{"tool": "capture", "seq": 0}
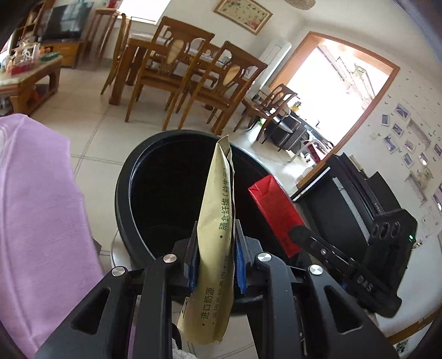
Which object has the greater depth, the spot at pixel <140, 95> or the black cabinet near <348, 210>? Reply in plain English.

My answer is the spot at pixel <140, 95>.

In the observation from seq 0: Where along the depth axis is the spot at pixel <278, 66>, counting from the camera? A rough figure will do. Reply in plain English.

Roughly 9 ft from the viewpoint.

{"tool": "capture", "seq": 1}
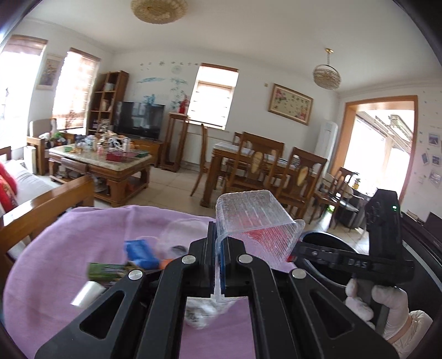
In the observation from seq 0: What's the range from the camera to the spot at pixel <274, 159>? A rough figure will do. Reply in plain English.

About 9 ft from the camera.

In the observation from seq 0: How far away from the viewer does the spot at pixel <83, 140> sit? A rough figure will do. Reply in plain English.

3 ft or so.

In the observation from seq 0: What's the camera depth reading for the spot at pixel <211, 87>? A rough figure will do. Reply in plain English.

5 ft from the camera.

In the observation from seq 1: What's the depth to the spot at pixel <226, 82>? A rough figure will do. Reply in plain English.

11 ft or so.

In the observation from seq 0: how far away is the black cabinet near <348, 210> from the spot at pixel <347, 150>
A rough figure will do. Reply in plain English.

approx 3 ft

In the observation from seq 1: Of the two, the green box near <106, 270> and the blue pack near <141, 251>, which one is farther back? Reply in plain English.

The more distant is the blue pack.

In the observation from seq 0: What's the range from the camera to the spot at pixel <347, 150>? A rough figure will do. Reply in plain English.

Estimated at 6 ft.

